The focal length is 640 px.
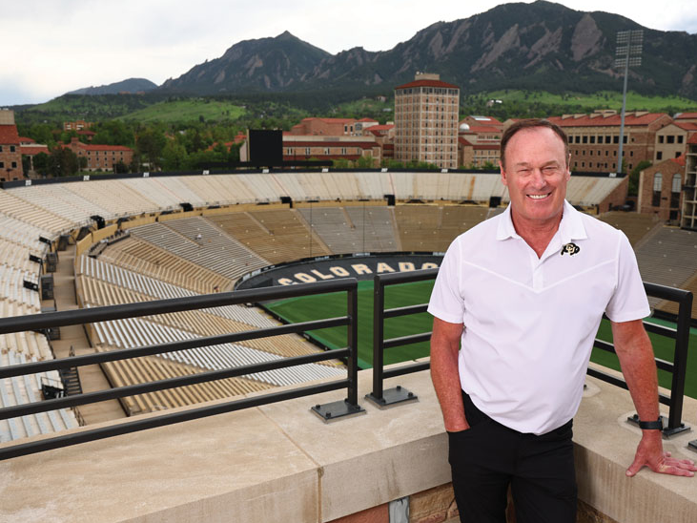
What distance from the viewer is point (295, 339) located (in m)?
24.8

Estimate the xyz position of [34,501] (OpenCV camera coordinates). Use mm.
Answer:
(-1200, 919, 2480)

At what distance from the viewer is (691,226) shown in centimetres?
3847

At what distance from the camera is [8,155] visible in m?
66.5

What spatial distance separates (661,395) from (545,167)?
1537 millimetres

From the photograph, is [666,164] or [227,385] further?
[666,164]

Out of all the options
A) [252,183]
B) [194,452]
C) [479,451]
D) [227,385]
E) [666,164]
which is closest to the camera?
[479,451]

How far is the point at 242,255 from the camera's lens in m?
40.1

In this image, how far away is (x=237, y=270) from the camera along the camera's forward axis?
123 feet

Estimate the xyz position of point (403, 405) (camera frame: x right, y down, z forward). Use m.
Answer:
(0.30, 0.77, 3.42)

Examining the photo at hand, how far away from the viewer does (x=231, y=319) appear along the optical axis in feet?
87.3

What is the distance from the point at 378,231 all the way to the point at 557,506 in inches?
1776

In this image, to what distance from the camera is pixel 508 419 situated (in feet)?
7.87

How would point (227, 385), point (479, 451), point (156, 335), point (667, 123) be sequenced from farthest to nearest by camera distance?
point (667, 123) > point (156, 335) > point (227, 385) > point (479, 451)

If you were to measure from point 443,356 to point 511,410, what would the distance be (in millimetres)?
358

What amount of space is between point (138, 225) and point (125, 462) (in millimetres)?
39834

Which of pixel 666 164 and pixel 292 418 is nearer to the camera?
pixel 292 418

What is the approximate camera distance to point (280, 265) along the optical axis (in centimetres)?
3997

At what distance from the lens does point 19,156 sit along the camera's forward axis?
67.5 m

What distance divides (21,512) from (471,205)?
51.9m

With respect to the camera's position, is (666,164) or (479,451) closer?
(479,451)

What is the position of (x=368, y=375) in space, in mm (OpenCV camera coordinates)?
(125, 709, 3951)

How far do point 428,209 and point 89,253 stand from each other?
2786 cm
